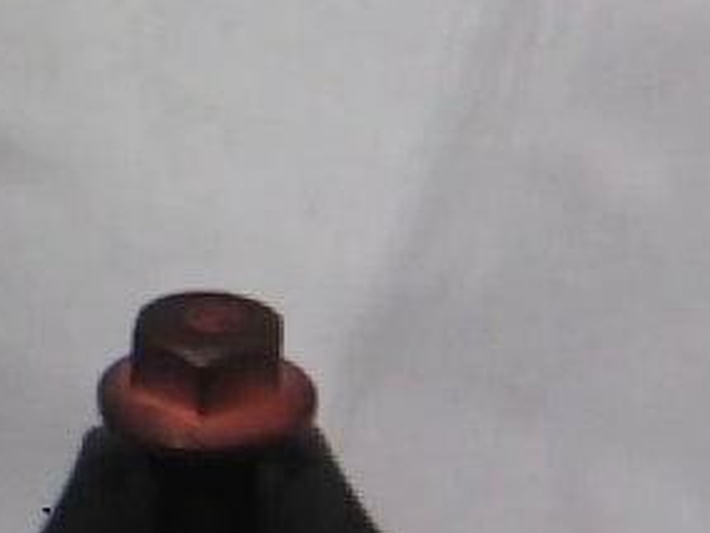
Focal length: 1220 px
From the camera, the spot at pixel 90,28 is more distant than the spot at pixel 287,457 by 26 cm.
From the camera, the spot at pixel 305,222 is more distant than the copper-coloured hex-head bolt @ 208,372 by 27 cm.
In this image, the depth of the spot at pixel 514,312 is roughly 38 cm.
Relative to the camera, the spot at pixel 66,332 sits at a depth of 35 cm.
